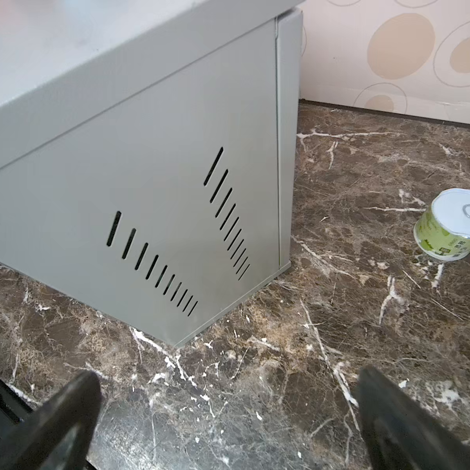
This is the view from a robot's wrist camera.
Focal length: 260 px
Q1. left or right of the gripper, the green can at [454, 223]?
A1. It's right for the green can at [454, 223].

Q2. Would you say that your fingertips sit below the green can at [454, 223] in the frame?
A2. Yes.

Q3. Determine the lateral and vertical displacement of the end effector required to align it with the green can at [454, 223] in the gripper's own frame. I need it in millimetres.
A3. Go 300 mm right and 58 mm down.

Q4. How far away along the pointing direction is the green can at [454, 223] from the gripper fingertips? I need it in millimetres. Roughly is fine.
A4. The green can at [454, 223]: 247 mm.

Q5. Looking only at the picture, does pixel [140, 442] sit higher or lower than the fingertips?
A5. Pixel [140, 442] is lower in the picture.

